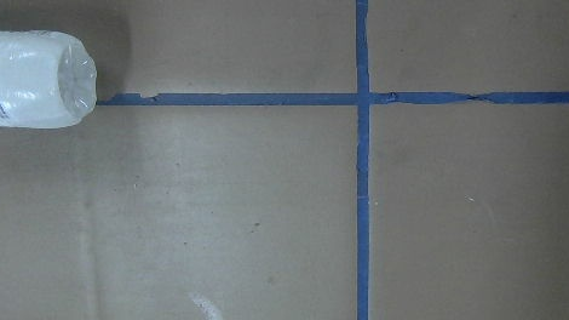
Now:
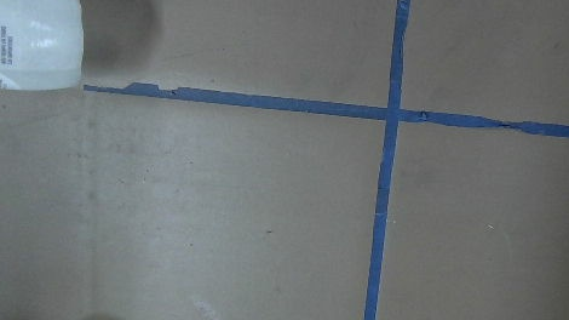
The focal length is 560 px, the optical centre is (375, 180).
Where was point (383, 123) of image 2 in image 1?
[355, 108]
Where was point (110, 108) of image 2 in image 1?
[97, 120]
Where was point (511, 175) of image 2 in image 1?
[485, 146]
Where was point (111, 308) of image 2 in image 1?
[116, 312]
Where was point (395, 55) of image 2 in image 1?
[359, 41]
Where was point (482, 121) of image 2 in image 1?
[451, 97]
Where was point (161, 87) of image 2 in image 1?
[143, 95]
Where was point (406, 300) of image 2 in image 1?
[396, 279]
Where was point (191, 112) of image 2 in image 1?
[172, 116]
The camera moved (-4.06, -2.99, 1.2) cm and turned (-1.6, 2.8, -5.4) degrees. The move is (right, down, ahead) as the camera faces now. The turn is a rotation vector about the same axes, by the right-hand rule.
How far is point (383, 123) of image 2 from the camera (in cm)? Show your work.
In image 1: (355, 108)
Lens distortion: small
Without the rotation = (355, 108) rotated by (1.6, -2.8, 5.4) degrees = (335, 89)
Disparity in x = 335 - 383 = -48 px
Pixels from centre = 335 - 375 = -40 px
Depth = (focal length * move right - pixels from centre * move ahead) / disparity = (560 * (-4.06) - (-40) * 1.2) / (-48) = (-2273.6 - (-48)) / (-48) = -2225.6 / (-48) = 46.4 cm
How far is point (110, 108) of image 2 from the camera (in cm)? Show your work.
In image 1: (97, 120)
Lens distortion: small
Without the rotation = (97, 120) rotated by (1.6, -2.8, 5.4) degrees = (69, 74)
Disparity in x = 69 - 110 = -41 px
Pixels from centre = 69 - 375 = -306 px
Depth = (focal length * move right - pixels from centre * move ahead) / disparity = (560 * (-4.06) - (-306) * 1.2) / (-41) = (-2273.6 - (-367.2)) / (-41) = -1906.4 / (-41) = 46.5 cm
